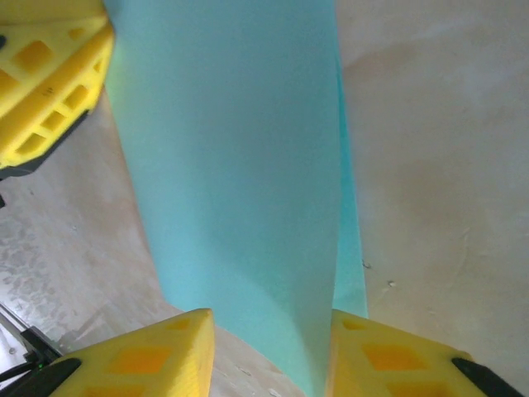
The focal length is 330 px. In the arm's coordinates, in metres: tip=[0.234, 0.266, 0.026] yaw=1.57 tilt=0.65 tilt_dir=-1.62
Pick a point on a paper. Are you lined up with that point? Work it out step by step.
Paper: pixel (231, 166)
Where the gripper would land if lowered vertically: (297, 293)
Gap right in the picture: about -0.026 m
Gap up in the picture: about 0.039 m
Picture right, in the arm's axes = (cos(yaw), sin(yaw)) = (cos(1.57), sin(1.57)) = (0.001, 1.000)
Picture up, in the arm's axes = (-sin(yaw), cos(yaw)) = (-1.000, 0.001)
Move = gap right * picture right + gap up * picture up = -0.026 * (0.001, 1.000) + 0.039 * (-1.000, 0.001) = (-0.039, -0.026) m
New position = tip + move = (0.234, 0.266) + (-0.039, -0.026) = (0.195, 0.240) m
Length of the move = sqrt((-0.039)^2 + (-0.026)^2) = 0.047 m
Lined up (within 0.02 m)? 0.047 >= 0.02, so no
